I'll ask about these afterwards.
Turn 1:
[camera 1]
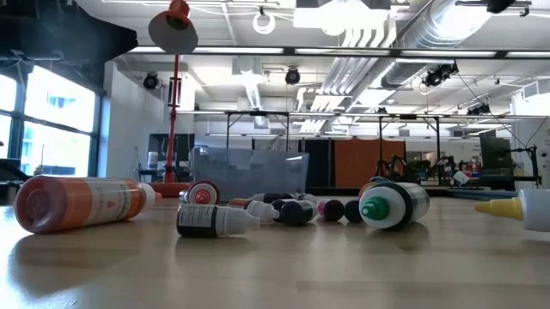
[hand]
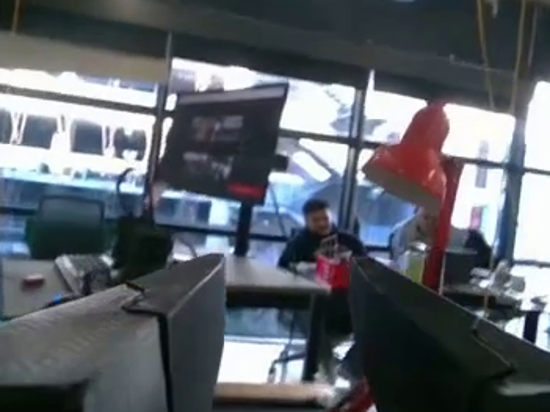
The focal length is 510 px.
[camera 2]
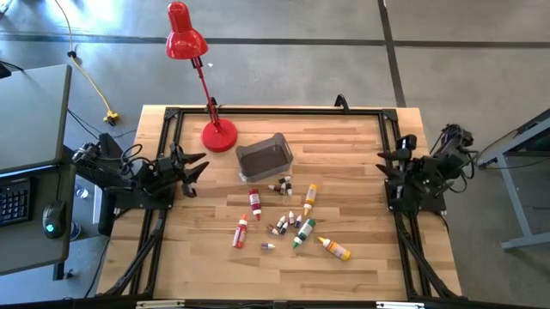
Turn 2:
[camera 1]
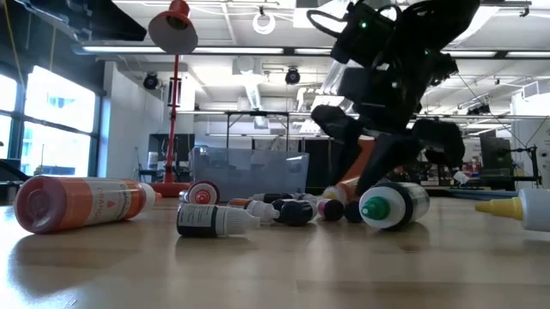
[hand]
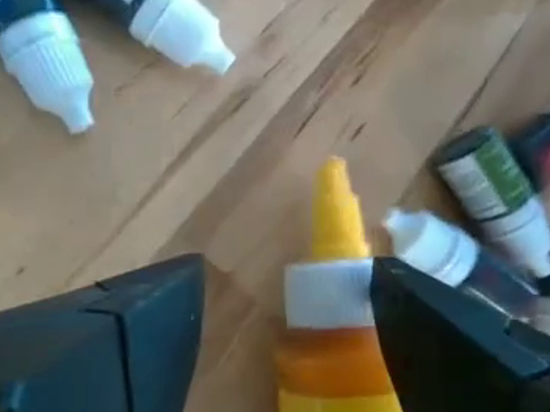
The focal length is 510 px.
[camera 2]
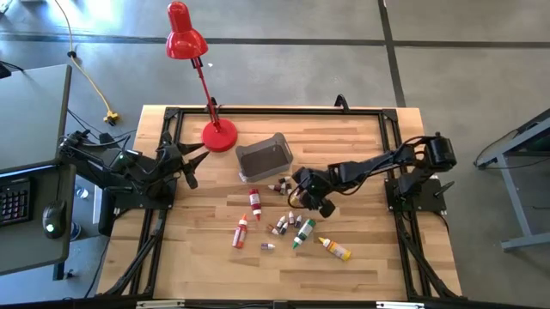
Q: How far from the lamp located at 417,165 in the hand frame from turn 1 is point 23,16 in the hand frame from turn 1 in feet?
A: 10.7
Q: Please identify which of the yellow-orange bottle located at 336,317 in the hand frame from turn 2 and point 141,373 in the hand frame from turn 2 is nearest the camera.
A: point 141,373 in the hand frame from turn 2
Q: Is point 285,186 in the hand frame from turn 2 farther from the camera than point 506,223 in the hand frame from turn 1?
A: no
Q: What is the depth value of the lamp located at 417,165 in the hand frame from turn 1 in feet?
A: 2.2
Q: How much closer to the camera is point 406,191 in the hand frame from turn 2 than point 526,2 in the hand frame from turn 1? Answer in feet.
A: 12.9
